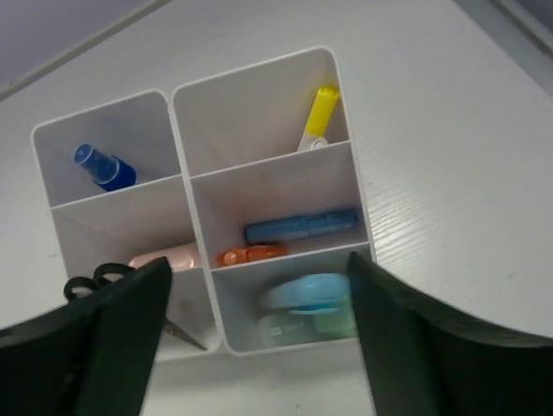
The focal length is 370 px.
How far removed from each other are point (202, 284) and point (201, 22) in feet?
1.077

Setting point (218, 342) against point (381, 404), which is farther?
point (218, 342)

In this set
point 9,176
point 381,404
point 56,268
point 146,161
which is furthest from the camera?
point 9,176

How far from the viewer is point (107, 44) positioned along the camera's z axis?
17.97 inches

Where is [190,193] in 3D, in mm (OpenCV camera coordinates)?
(-50, -8, 217)

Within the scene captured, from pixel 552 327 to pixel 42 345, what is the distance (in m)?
0.293

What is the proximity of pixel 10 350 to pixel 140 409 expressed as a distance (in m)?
0.066

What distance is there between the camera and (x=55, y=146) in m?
0.239

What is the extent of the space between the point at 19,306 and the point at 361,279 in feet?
1.187

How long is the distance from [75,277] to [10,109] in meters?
0.361

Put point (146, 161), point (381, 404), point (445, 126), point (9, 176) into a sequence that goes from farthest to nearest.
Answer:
point (9, 176) > point (445, 126) > point (146, 161) > point (381, 404)

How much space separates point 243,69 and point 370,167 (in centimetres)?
15.2

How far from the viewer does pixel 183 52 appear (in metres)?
0.420

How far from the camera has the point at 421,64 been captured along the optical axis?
0.340m

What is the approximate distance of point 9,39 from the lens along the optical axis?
45.2 centimetres

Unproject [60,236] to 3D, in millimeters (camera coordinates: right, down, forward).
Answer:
(-137, 18, 232)

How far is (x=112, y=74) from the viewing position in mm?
435

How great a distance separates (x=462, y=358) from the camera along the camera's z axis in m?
0.060

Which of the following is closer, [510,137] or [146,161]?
[146,161]

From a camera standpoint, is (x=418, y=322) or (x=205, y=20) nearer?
(x=418, y=322)

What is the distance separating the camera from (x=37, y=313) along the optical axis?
341 mm

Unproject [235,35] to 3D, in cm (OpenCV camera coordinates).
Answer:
(-4.5, -19.0, 41.0)

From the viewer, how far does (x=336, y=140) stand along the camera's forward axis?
0.748 feet
